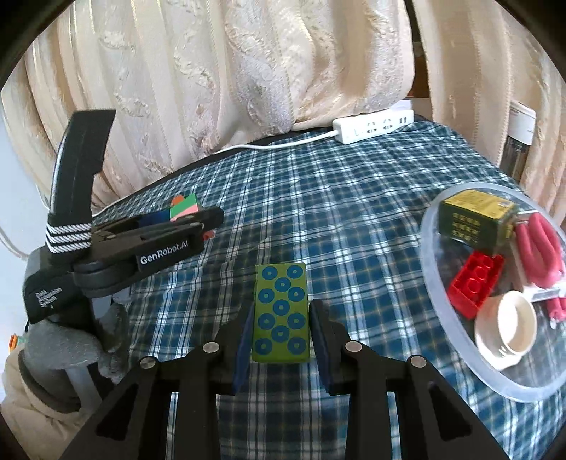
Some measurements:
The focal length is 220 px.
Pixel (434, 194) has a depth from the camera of 8.3 in.
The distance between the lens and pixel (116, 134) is 14.3 in.
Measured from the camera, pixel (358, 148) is 12.8 in away.
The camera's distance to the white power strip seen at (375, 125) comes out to 13.1 in.
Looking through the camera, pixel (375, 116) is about 12.6 in away.
